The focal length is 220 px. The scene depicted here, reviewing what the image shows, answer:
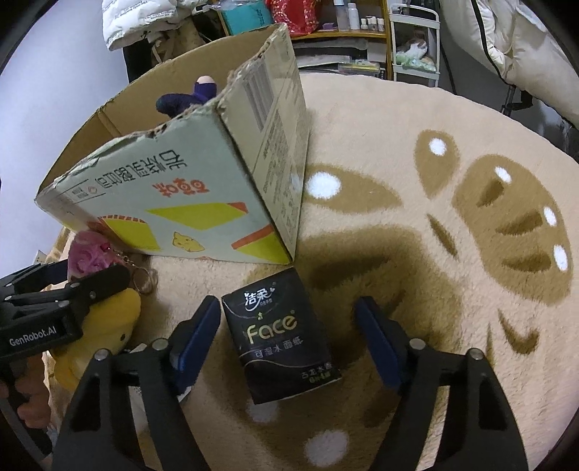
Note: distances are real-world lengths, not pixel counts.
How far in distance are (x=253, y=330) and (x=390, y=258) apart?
0.298ft

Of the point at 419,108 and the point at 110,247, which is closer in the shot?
the point at 110,247

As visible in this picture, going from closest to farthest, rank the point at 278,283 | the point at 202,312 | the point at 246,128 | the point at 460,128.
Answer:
the point at 246,128
the point at 202,312
the point at 278,283
the point at 460,128

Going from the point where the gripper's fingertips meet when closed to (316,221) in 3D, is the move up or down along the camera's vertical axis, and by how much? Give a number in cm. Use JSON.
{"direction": "up", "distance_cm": 4.9}

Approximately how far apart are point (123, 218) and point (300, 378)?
13.1 cm

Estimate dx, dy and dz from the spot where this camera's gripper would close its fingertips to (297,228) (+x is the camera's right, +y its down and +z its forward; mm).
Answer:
(4, -44, 16)

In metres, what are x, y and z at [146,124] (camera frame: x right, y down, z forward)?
(-0.168, -0.136, 0.197)

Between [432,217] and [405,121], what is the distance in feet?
0.423

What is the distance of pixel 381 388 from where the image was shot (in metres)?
0.095

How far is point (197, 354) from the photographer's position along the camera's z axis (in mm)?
78

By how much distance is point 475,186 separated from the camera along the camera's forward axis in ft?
0.443

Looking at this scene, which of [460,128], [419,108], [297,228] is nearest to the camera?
[297,228]

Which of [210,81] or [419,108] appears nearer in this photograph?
[210,81]

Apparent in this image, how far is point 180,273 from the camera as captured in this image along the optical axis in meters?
0.158

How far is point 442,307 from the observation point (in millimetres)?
107

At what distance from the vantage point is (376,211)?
0.480 ft

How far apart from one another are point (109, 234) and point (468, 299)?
0.860 ft

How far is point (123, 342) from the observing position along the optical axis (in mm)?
120

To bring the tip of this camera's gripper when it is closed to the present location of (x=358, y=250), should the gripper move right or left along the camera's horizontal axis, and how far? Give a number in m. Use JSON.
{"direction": "right", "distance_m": 0.043}

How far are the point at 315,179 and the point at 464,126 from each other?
0.208 metres

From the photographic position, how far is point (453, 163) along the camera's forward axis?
0.151 m

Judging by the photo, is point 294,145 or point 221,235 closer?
point 221,235

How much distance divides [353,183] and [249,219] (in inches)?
3.98

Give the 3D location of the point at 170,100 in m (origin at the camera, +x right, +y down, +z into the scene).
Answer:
(-0.077, -0.091, 0.109)

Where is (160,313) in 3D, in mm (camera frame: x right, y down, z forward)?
(-99, 57, 145)

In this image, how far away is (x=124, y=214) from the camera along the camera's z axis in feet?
0.333

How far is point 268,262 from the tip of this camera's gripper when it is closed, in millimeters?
29
